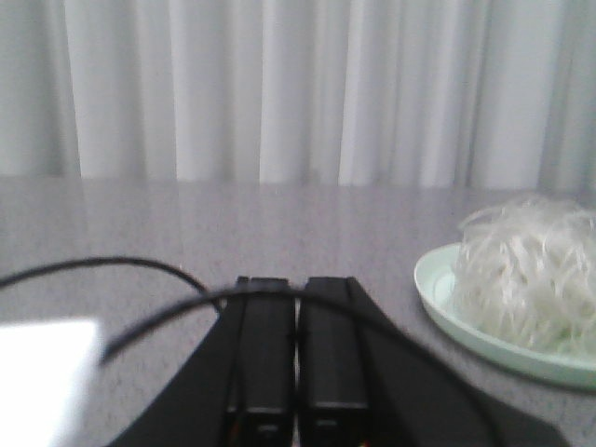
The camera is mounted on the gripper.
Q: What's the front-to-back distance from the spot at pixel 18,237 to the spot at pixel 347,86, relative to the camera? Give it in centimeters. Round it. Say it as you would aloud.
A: Nineteen centimetres.
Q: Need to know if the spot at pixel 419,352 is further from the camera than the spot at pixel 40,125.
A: Nope.
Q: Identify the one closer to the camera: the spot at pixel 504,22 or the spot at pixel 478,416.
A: The spot at pixel 478,416.
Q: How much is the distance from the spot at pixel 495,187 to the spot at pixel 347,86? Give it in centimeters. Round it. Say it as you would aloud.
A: Twenty-eight centimetres.
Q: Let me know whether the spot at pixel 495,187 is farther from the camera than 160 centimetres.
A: Nope.
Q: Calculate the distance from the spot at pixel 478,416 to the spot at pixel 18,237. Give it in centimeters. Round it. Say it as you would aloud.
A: Fifty-three centimetres.
